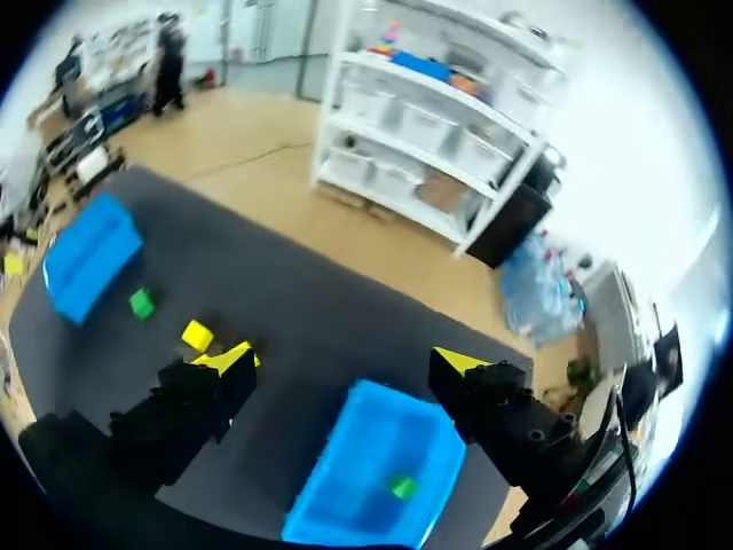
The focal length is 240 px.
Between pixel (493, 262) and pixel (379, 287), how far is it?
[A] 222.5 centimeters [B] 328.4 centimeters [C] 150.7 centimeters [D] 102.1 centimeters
[C]
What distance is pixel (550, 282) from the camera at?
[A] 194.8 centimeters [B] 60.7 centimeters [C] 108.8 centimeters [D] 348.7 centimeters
[C]
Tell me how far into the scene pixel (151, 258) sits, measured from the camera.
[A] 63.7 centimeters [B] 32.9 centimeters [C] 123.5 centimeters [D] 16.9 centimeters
[B]
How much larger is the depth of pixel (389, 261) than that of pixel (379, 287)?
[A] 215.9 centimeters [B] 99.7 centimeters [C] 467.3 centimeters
[B]
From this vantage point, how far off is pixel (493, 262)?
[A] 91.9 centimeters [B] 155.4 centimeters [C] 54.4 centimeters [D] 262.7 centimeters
[B]
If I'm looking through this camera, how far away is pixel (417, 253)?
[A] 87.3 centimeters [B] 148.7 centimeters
[B]
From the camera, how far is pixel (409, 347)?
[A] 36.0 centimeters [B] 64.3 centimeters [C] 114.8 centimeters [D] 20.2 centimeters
[A]
